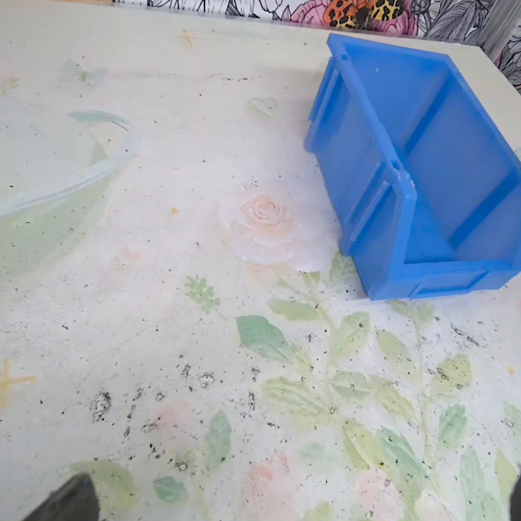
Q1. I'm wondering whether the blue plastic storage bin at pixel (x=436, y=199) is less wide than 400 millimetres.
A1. yep

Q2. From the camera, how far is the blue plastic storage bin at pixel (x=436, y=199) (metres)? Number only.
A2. 0.488

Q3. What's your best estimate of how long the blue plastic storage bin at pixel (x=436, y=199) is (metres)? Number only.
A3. 0.270

